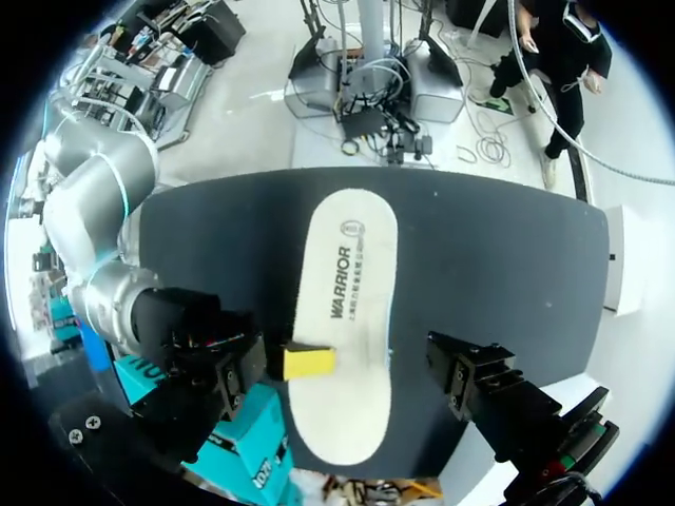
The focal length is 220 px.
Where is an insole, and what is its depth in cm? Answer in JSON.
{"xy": [341, 408], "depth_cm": 15.4}
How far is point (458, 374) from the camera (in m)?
0.07
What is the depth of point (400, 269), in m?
0.32
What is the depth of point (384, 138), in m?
0.91
